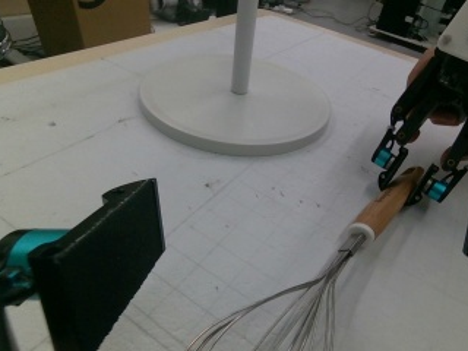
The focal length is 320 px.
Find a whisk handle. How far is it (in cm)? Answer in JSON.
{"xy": [382, 208], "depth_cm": 23.4}
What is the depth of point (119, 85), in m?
0.345
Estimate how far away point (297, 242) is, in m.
0.218
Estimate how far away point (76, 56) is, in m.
0.383
